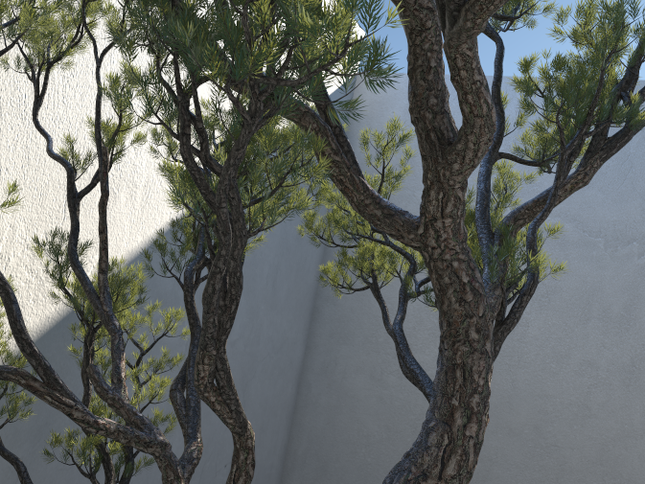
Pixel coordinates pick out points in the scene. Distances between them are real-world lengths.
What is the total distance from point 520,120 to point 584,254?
7.91 feet

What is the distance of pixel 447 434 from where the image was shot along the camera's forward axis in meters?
1.73

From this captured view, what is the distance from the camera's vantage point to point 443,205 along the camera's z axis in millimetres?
1816

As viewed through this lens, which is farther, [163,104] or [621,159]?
[621,159]

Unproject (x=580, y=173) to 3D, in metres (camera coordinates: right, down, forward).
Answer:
(0.62, -0.16, 2.09)

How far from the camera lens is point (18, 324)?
1787 millimetres

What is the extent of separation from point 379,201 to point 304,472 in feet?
11.1

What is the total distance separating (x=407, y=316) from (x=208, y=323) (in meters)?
3.45

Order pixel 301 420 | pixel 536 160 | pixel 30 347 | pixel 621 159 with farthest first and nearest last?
pixel 301 420 → pixel 621 159 → pixel 536 160 → pixel 30 347

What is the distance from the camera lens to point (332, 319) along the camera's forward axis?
5.09 m

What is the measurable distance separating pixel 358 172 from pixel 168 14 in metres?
0.56

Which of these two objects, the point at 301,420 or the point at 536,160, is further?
the point at 301,420

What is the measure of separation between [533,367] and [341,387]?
3.68 ft

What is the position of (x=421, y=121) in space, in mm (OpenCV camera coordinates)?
(202, -245, 1779)

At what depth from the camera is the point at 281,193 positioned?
185cm

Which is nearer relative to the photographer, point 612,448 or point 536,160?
point 536,160

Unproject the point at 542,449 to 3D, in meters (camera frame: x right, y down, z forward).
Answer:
(1.18, 1.11, 4.45)

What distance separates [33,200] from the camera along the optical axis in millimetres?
2991

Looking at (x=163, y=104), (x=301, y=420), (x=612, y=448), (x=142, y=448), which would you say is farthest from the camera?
(x=301, y=420)

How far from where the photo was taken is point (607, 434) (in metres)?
4.34

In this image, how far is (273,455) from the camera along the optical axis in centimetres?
489

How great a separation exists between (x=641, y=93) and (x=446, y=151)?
0.71 m

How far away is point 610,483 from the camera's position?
14.0 ft
